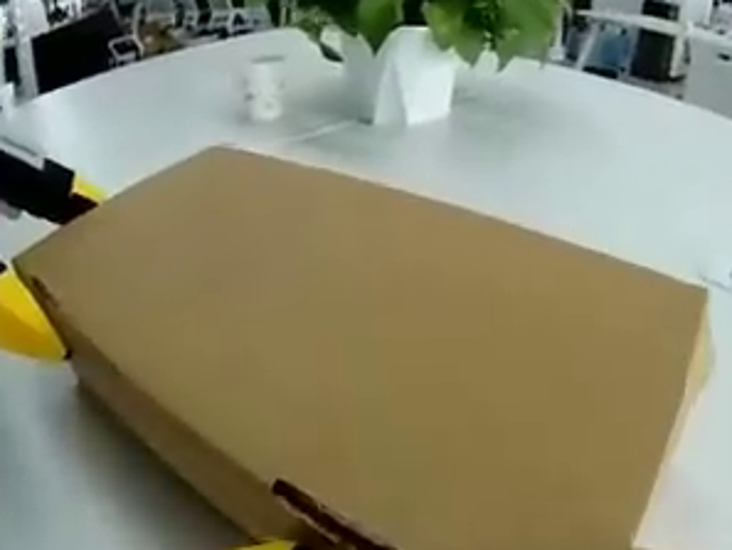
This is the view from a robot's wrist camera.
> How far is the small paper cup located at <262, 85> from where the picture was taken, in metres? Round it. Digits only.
0.66
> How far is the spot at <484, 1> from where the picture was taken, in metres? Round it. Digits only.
0.51
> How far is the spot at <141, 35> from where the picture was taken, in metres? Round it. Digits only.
4.79
